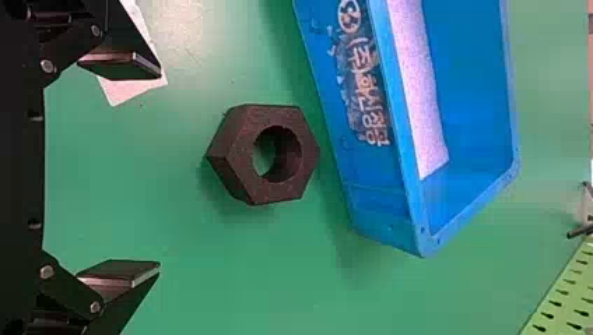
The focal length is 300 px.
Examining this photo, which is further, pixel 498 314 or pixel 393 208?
pixel 498 314

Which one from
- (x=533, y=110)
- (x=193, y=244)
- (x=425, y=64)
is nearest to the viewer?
(x=193, y=244)

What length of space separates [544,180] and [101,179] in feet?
2.972

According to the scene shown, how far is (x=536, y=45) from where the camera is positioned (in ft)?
2.134

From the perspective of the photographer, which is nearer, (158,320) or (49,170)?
(49,170)

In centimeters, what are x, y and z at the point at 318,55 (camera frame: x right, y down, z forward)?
(2.1, -12.2, 31.9)

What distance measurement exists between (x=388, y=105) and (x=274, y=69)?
124 millimetres

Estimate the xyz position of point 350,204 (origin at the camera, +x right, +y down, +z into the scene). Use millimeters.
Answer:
(63, 41, 363)

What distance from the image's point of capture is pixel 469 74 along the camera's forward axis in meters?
0.402

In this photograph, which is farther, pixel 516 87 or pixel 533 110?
pixel 533 110

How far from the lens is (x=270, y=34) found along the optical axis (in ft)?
1.006

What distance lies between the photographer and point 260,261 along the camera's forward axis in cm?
32.2

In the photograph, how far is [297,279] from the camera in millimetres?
350

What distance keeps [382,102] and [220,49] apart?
16.1 centimetres

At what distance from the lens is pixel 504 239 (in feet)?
2.095

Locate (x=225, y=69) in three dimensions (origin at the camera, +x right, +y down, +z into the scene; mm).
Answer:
(-68, -96, 285)

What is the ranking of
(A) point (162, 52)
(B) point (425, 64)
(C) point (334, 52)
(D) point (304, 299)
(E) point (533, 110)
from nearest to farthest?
(A) point (162, 52)
(C) point (334, 52)
(D) point (304, 299)
(B) point (425, 64)
(E) point (533, 110)

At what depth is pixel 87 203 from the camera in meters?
0.234

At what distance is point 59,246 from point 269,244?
0.182m

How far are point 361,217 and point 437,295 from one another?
10.94 inches

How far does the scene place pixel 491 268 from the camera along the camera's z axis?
617mm

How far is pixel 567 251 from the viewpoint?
33.57 inches

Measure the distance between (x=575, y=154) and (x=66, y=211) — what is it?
1130mm
